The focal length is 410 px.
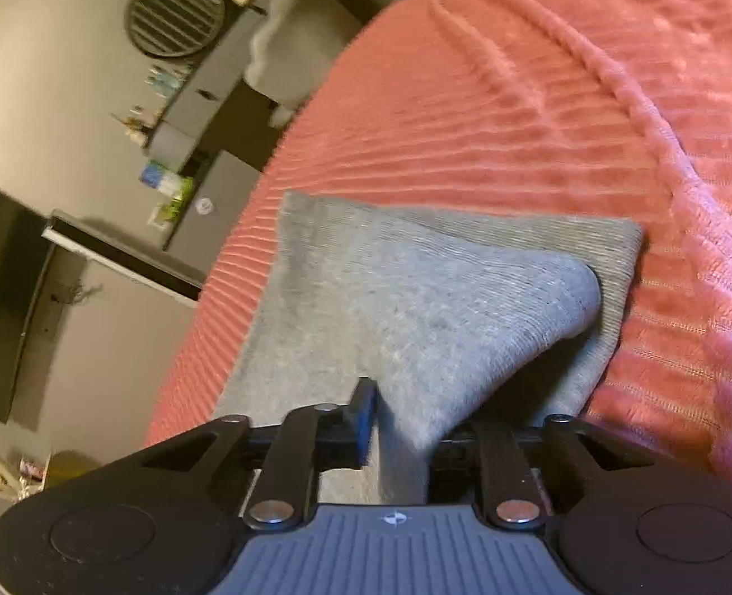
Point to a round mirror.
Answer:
[177, 15]

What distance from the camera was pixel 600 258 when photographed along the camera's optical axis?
0.128 m

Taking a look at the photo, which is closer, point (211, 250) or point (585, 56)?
point (585, 56)

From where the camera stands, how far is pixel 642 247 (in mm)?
124

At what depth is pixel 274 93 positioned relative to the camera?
120.2cm

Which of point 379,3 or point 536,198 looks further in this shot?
point 379,3

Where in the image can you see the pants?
(418, 303)

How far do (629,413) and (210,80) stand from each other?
149.0cm

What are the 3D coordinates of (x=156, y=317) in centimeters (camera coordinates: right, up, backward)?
(-93.0, -9.1, -169.9)

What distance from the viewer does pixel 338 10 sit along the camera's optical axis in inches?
43.48

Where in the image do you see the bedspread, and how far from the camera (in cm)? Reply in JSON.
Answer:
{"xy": [670, 135], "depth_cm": 12.3}

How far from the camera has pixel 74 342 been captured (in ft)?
5.058

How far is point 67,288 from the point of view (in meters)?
1.489

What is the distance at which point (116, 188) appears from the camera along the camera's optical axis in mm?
1454

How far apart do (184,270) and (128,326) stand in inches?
17.16

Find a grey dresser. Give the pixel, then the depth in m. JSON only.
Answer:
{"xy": [205, 101], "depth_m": 1.238}

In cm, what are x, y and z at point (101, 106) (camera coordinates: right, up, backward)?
(-109.6, 76.6, -133.6)

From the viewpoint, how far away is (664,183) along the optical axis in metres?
0.122

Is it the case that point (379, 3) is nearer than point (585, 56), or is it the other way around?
point (585, 56)

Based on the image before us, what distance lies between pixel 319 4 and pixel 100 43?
99.6 cm

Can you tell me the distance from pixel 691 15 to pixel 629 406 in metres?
0.188
